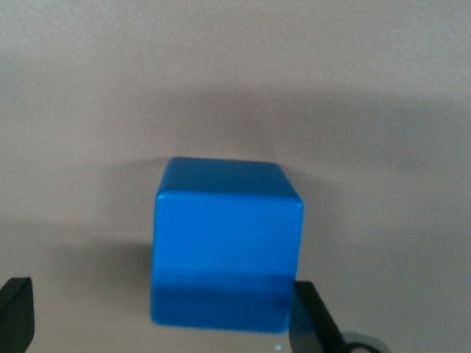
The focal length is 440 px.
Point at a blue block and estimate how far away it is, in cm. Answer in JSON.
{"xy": [229, 215], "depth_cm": 14.4}
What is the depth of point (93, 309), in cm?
20.3
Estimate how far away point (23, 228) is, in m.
0.20
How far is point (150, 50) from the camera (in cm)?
18.2
